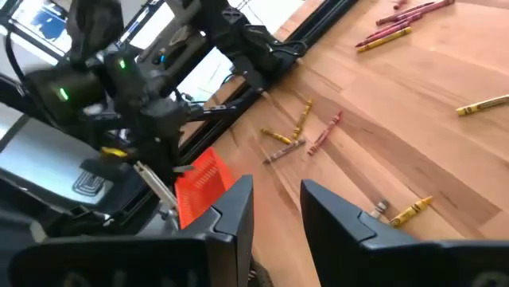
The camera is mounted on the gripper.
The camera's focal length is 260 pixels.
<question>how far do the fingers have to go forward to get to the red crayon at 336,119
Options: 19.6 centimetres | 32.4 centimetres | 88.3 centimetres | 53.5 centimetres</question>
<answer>32.4 centimetres</answer>
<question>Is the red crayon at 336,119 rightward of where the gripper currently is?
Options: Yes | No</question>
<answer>Yes</answer>
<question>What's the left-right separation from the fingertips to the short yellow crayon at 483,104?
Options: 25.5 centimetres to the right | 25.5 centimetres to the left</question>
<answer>25.5 centimetres to the right</answer>
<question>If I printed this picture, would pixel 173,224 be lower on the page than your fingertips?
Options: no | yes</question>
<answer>yes</answer>
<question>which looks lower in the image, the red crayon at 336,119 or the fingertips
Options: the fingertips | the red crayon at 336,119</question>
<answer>the fingertips</answer>
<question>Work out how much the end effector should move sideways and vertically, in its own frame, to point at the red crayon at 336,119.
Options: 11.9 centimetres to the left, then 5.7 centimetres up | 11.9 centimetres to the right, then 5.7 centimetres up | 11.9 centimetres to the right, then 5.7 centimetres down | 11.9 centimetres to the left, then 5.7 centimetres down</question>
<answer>11.9 centimetres to the right, then 5.7 centimetres down</answer>
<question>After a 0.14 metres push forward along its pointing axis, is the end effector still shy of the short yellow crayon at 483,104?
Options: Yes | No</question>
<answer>Yes</answer>
